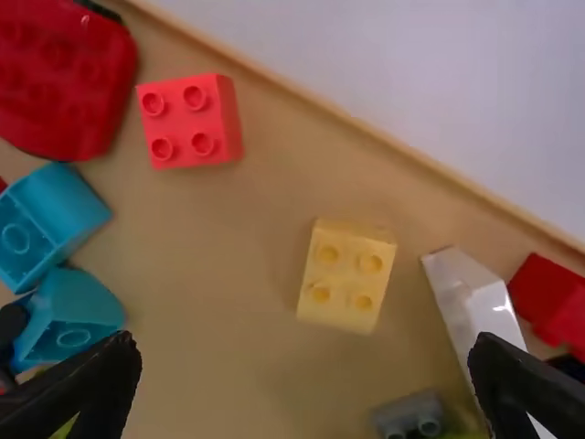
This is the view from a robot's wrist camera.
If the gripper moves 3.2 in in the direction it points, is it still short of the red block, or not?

no

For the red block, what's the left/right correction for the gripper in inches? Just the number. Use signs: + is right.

-1.6

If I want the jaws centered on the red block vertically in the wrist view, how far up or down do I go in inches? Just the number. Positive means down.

-1.9

